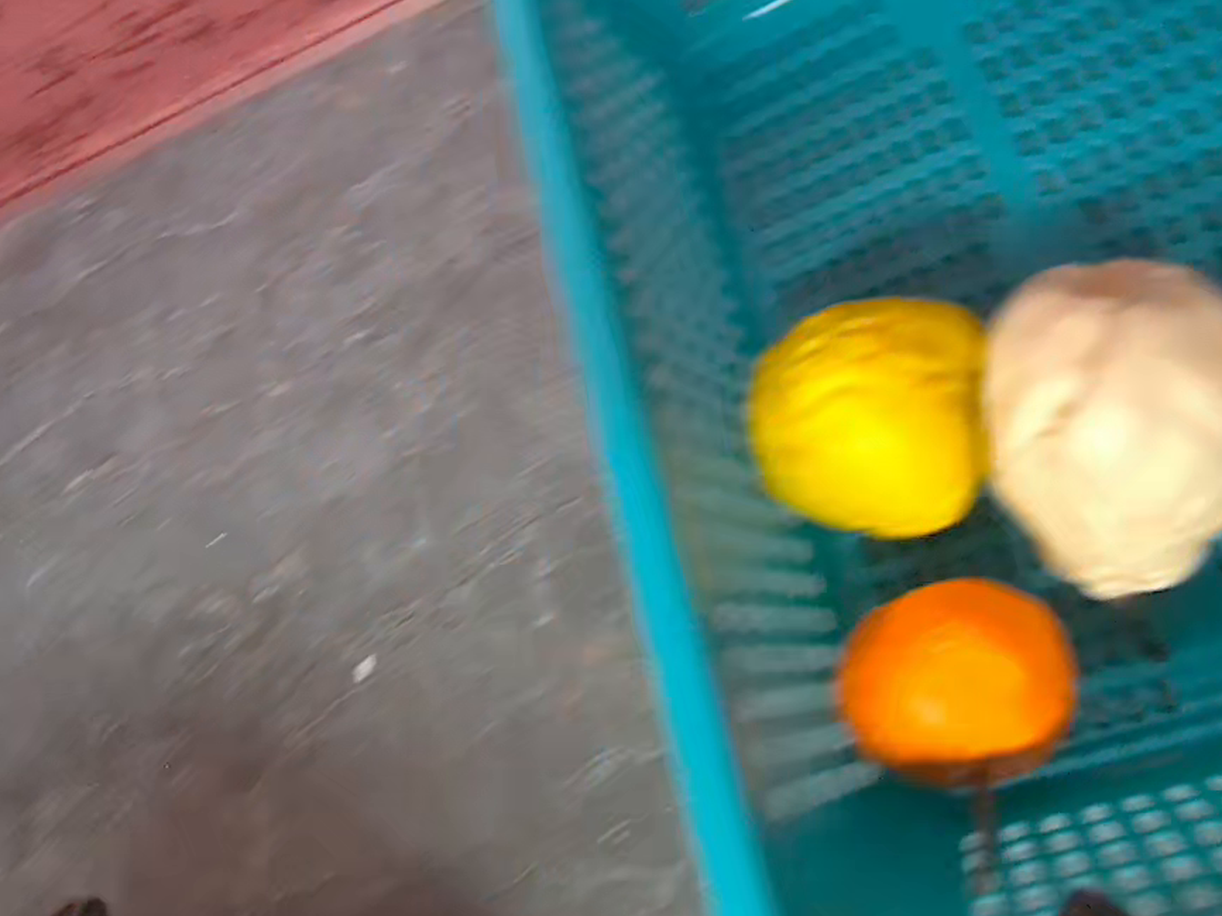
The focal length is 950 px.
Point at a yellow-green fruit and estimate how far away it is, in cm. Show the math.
Pixel: (861, 414)
Opposite edges: (748, 418), (981, 418)
Size in pixels = 981 - 748 = 233 px
Physical size ≈ 6.3 cm
Distance = focal length · physical size / size in pixels = 950 · 6.3 / 233 = 25.7 cm
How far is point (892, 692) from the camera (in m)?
0.247
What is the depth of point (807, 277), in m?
0.342
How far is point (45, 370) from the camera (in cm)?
49.6
